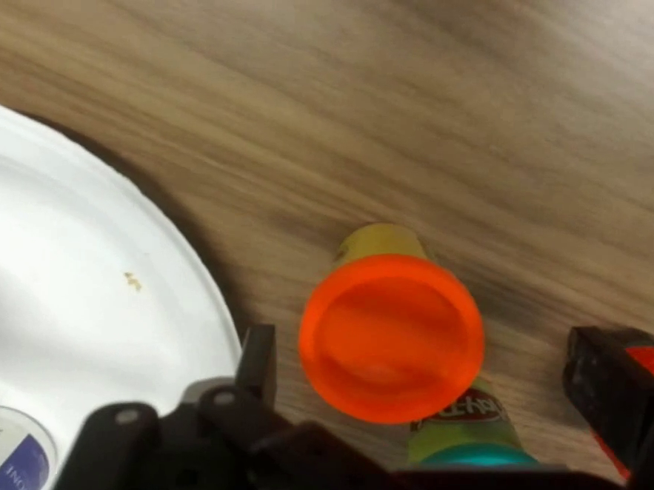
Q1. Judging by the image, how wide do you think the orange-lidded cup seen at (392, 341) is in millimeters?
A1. It's about 50 millimeters across.

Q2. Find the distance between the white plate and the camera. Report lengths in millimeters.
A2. Looks like 218 millimeters.

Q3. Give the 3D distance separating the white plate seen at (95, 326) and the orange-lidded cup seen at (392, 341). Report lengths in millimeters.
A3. About 128 millimeters apart.

